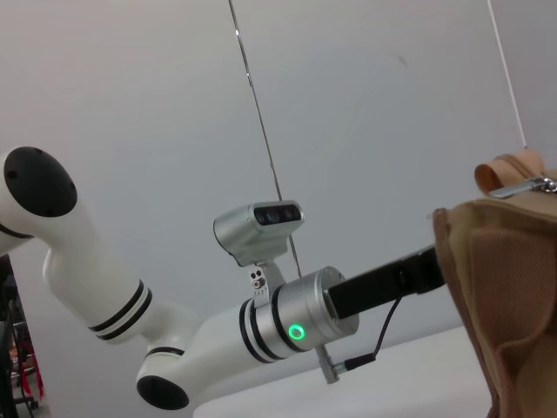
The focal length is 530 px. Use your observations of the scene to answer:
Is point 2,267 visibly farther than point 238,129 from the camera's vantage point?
Yes

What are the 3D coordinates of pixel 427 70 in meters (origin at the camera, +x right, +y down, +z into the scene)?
(0.219, -0.213, 0.810)

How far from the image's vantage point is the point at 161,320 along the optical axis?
1.648 feet

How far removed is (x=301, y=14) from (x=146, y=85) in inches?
9.92

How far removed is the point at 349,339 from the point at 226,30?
0.50 meters

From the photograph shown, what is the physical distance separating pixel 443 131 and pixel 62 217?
22.79 inches

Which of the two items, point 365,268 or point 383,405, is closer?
point 383,405

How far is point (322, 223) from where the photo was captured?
79.6cm

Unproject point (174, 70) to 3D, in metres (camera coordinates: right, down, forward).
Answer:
(-0.160, -0.203, 0.770)

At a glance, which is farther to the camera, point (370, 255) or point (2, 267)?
point (2, 267)

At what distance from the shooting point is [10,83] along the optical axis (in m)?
0.74

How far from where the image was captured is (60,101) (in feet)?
2.47

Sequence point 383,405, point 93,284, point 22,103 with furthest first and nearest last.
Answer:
point 22,103, point 383,405, point 93,284

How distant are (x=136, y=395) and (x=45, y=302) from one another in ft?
0.61

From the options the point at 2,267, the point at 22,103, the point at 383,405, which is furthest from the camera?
the point at 2,267

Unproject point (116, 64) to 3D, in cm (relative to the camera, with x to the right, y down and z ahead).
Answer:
(-24.1, -20.8, 76.1)

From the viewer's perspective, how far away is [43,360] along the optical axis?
2.475 feet

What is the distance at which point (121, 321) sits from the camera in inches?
18.92

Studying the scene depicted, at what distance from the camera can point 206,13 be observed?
0.78 metres

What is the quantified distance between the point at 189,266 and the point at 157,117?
22.1 centimetres

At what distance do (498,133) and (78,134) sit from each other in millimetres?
626

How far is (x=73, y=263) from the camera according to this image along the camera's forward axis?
0.46 m

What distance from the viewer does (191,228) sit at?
77.6cm
